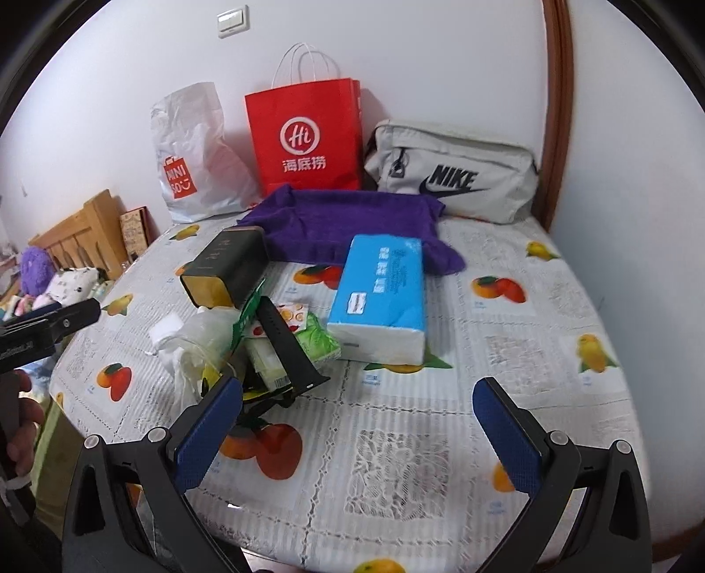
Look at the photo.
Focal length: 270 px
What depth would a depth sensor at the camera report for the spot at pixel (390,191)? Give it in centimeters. 51.5 centimetres.
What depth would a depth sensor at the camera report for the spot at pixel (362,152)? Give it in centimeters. 55.0 centimetres.
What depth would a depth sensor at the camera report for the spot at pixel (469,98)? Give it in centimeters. 47.3 centimetres.
